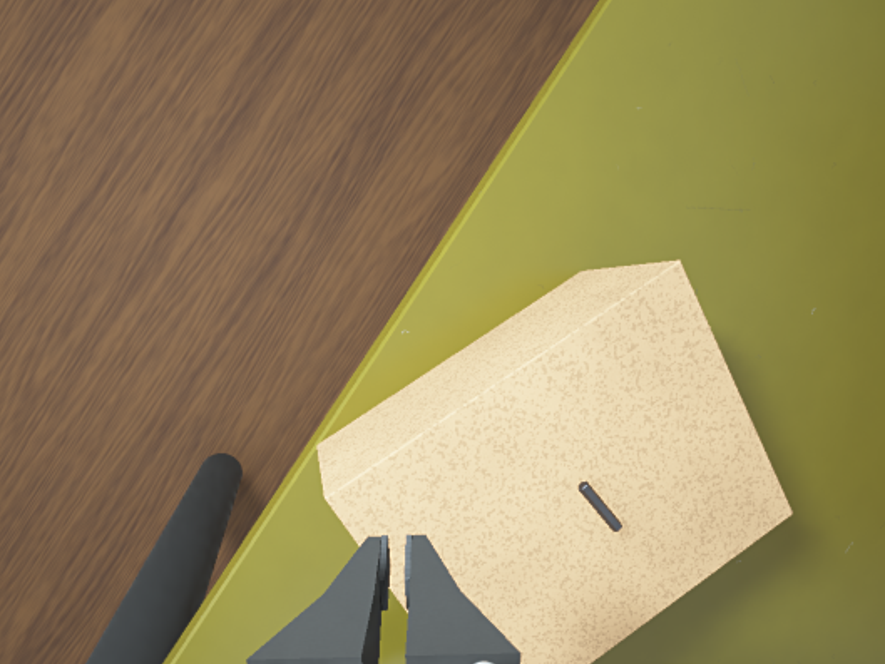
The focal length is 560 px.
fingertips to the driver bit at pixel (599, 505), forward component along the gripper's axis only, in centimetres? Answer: 11.0
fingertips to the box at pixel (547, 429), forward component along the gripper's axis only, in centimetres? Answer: 12.1
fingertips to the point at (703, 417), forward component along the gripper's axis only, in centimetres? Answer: 14.0
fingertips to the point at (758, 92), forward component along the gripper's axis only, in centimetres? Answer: 31.1
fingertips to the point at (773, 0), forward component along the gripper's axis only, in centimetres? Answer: 32.9
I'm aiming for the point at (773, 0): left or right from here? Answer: right
